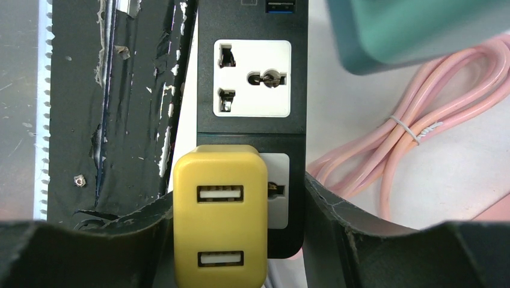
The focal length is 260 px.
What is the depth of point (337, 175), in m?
0.211
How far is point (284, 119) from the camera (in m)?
0.113
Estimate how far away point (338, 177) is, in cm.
21.1
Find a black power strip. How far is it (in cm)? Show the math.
Location: (238, 20)
Opposite edges: (197, 128), (305, 129)
Span in the image = √((305 − 197)² + (129 − 128)²) = 108 px
Actual span ≈ 4.7 cm
Depth = focal length × actual span ÷ span in the image = 260 × 4.7 ÷ 108 = 11.3 cm
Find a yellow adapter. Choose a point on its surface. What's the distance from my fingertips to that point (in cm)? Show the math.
Where the fingertips would meet: pixel (250, 174), depth ≈ 15.0 cm
Yellow adapter: pixel (220, 172), depth ≈ 6.9 cm
Ahead = object depth − fingertip depth = 6.9 − 15.0 = -8.1 cm
Right of the fingertips ≈ -0.7 cm
Down from the fingertips ≈ -0.9 cm
Distance = √(ahead² + right² + down²) = √((-8.1)² + (-0.7)² + (-0.9)²) = 8.2 cm
